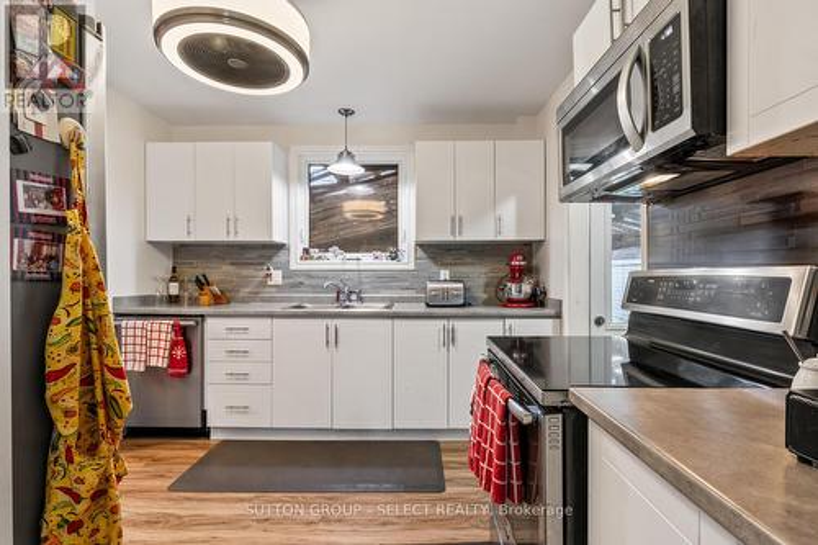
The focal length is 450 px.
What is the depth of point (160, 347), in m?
2.969
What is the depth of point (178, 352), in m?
2.977
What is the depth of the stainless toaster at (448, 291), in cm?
330.5
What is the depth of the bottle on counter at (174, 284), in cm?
353.3
